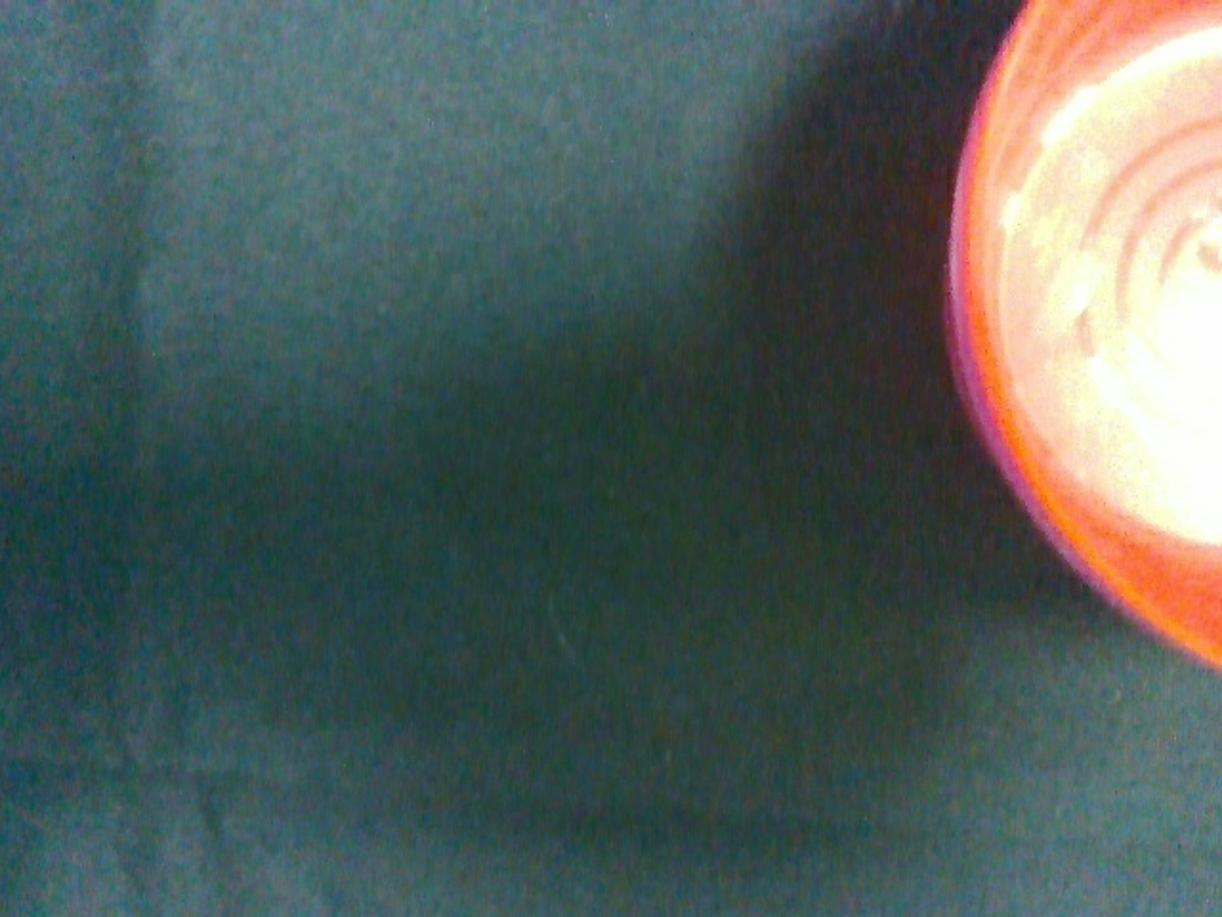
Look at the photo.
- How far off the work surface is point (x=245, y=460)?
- 0.0 centimetres
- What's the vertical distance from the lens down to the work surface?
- 20.5 centimetres
